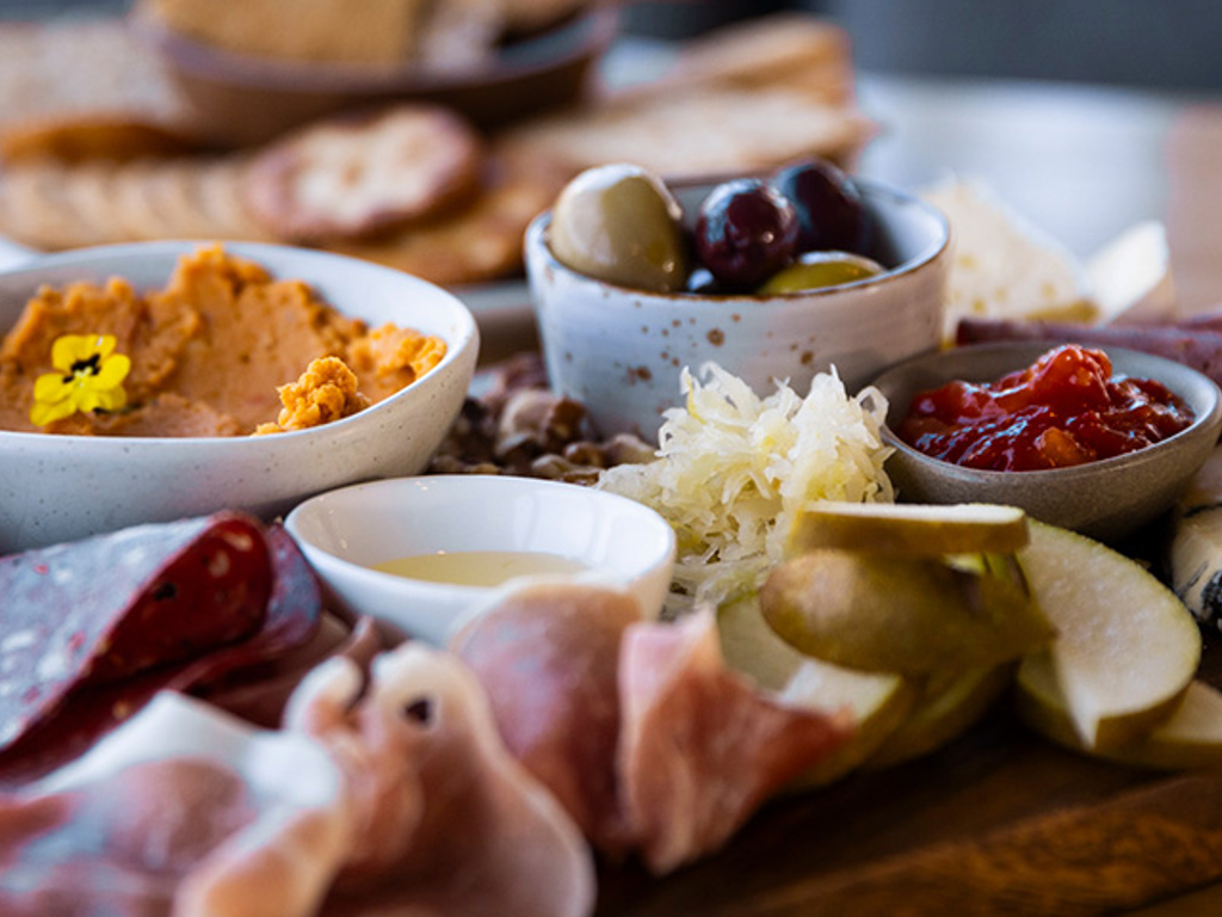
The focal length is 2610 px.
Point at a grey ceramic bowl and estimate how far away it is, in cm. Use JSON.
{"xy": [738, 331], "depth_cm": 54.3}
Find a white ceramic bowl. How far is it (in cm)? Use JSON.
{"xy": [123, 468], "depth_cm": 48.2}
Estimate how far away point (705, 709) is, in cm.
41.4
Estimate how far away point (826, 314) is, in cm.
54.3
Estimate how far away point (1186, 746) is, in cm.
44.4
